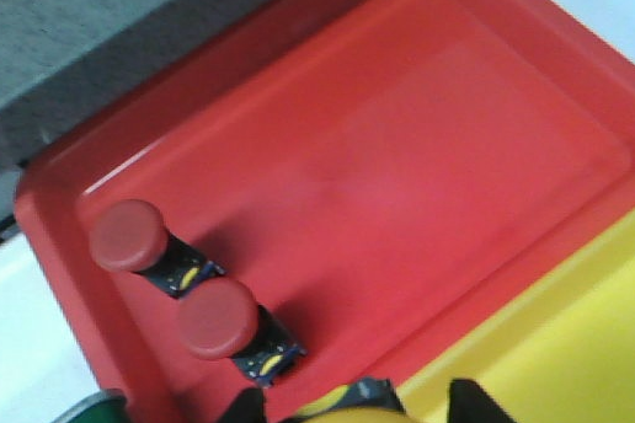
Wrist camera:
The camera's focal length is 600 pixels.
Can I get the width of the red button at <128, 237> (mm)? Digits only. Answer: 37
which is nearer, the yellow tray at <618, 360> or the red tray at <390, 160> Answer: yellow tray
